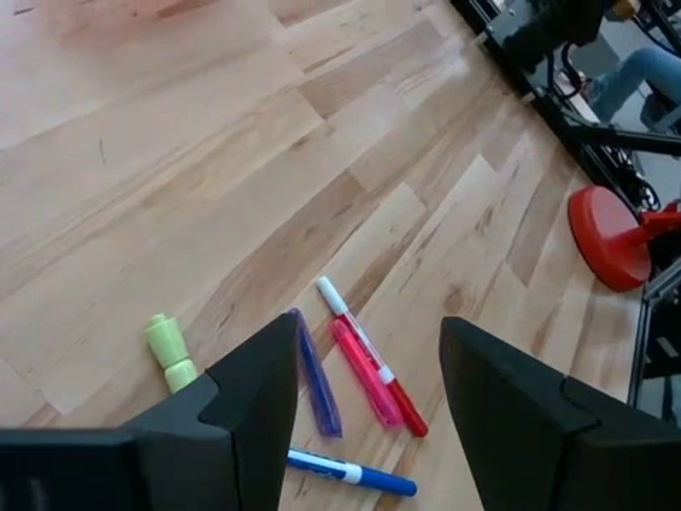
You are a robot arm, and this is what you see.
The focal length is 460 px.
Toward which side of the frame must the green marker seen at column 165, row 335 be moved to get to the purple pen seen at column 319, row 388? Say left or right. right
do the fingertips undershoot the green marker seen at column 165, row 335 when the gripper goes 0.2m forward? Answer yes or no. no
